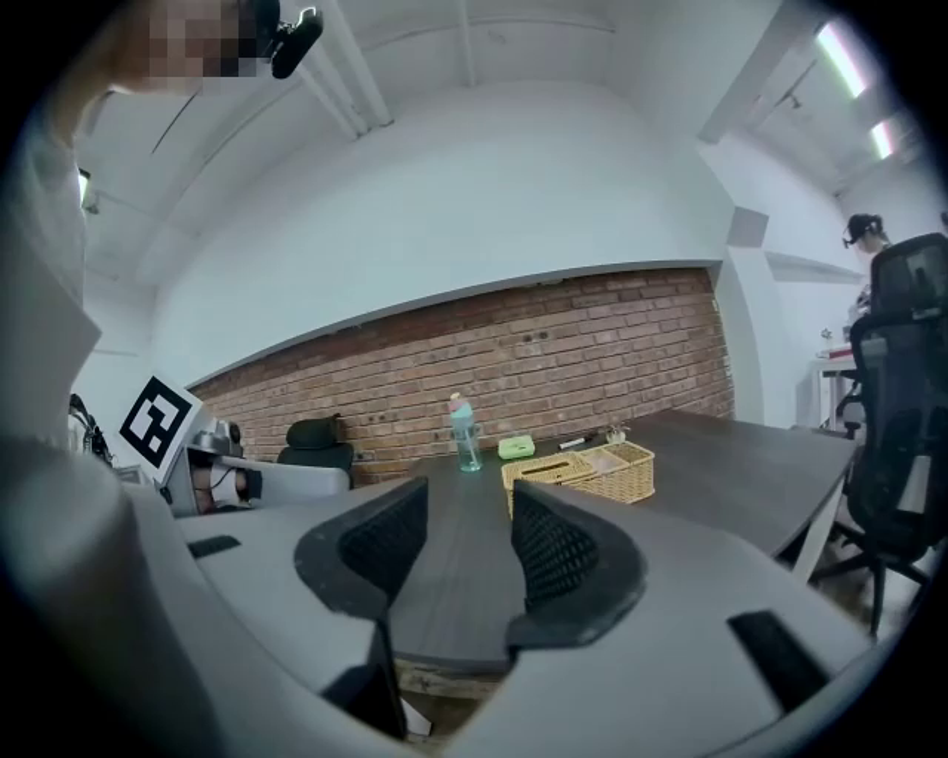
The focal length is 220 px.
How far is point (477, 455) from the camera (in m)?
0.76
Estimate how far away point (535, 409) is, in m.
0.94
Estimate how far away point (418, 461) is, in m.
0.94
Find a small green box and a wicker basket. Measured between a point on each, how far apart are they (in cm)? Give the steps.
Small green box: pixel (511, 449), depth ≈ 80.3 cm
Wicker basket: pixel (565, 467), depth ≈ 41.9 cm
Offset in the image plane ≈ 10.2 cm
Depth offset = 80.3 - 41.9 = 38.4 cm
Distance = √(offset in the image plane² + depth offset²) = √(10.2² + 38.4²) = 39.7 cm
